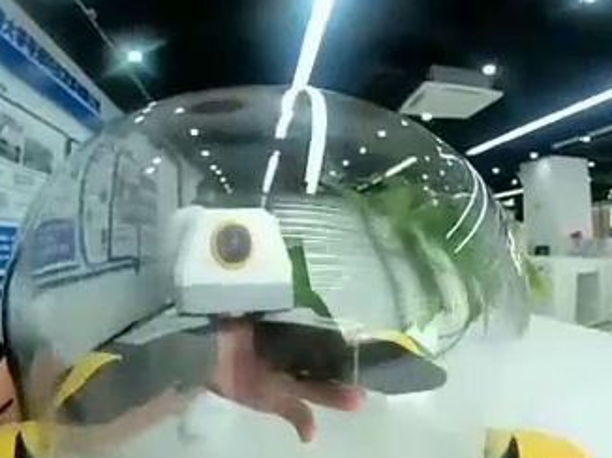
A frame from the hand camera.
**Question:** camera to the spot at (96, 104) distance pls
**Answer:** 3.35 m

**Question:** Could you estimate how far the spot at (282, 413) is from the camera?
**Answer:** 0.07 m

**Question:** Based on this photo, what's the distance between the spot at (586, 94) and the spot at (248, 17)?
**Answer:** 3.47 m

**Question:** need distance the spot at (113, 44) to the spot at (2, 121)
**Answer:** 1.64 m

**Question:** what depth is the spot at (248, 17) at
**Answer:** 2.84 m

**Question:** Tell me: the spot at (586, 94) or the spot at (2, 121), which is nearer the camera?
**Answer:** the spot at (2, 121)

